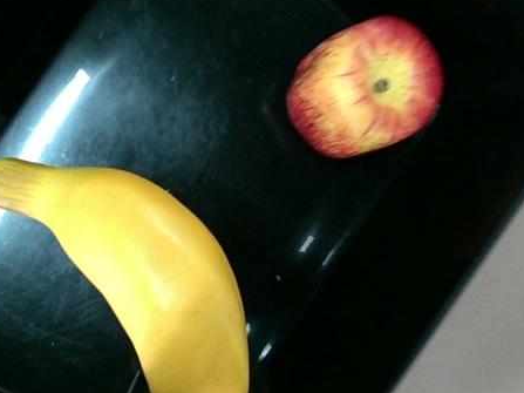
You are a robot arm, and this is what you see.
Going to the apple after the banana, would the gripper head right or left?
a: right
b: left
a: right
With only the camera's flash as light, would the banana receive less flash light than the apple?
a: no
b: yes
a: no
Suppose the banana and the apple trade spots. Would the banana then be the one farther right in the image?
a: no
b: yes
b: yes
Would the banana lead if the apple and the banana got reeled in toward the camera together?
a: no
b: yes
b: yes
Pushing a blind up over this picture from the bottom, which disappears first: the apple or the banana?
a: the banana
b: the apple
a: the banana
